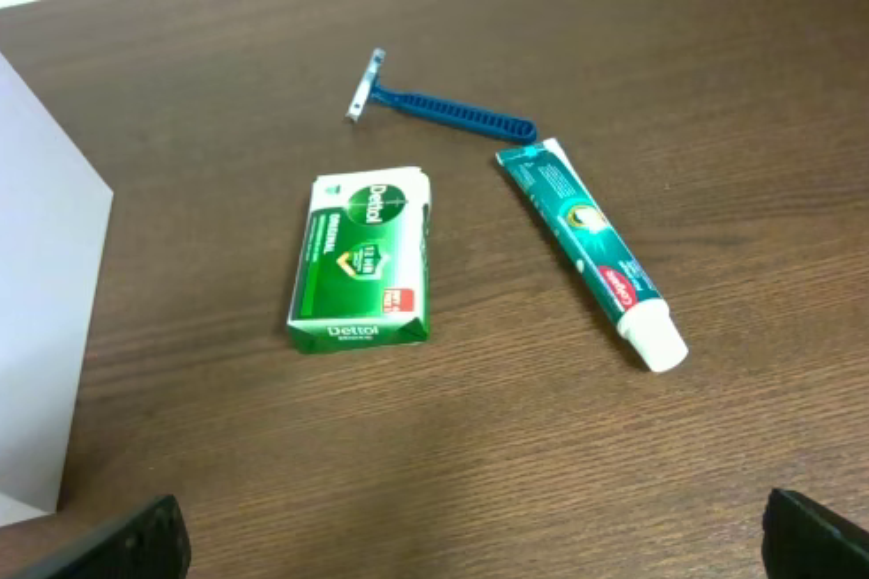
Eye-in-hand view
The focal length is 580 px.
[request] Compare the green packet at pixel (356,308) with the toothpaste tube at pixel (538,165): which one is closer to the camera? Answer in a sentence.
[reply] In the comparison between the green packet at pixel (356,308) and the toothpaste tube at pixel (538,165), the closer to the camera is the green packet.
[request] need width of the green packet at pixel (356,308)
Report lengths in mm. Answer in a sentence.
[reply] The width of the green packet at pixel (356,308) is 56 millimetres.
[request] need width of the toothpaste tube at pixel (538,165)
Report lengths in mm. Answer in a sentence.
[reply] The physical width of the toothpaste tube at pixel (538,165) comes out to 23 millimetres.
